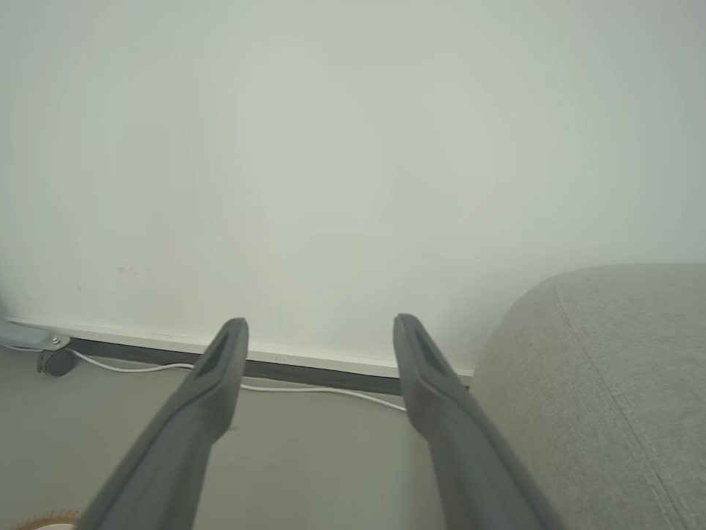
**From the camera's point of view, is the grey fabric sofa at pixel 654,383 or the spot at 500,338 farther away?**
The spot at 500,338

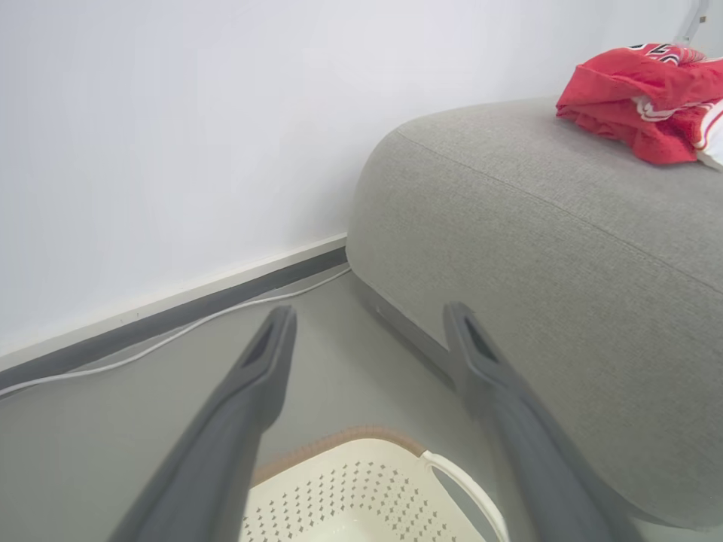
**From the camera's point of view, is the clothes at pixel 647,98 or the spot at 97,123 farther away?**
The spot at 97,123

